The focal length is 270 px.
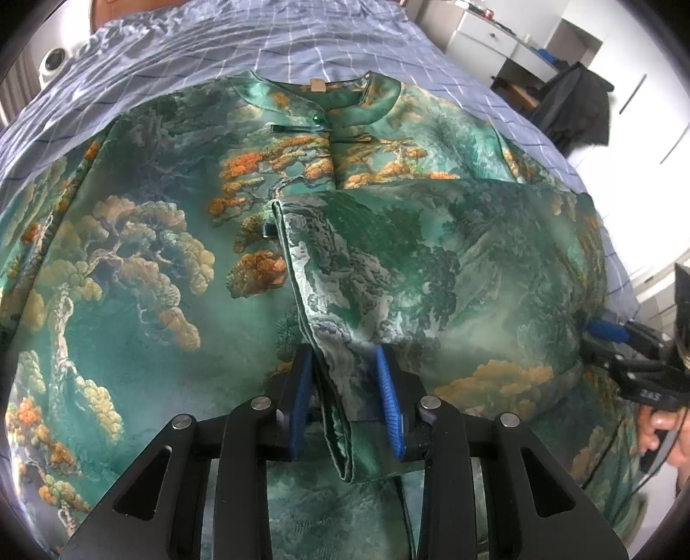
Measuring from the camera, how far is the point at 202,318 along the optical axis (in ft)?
0.351

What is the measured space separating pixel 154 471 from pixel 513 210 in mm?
231

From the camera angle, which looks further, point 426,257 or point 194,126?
point 194,126

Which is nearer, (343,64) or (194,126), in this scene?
(194,126)

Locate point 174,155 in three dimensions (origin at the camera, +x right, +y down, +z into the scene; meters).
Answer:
(-0.117, -0.091, 0.142)

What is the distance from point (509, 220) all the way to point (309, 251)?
135 millimetres

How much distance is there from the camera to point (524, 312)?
12.6cm

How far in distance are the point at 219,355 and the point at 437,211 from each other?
132 millimetres

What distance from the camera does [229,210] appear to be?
0.135 metres

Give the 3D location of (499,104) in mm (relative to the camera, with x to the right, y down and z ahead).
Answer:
(316, -365, 375)

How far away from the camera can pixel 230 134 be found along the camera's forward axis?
0.530 ft

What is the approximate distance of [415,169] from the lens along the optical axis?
0.585 ft

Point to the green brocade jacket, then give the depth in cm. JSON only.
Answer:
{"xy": [151, 258], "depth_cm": 11.1}

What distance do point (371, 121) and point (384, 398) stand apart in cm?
21.4

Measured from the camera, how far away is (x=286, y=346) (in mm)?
112

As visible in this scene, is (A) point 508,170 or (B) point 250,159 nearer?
(B) point 250,159

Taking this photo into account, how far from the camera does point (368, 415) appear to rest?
0.098m

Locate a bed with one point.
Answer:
(301, 38)

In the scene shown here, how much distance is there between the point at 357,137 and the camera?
18.7 centimetres
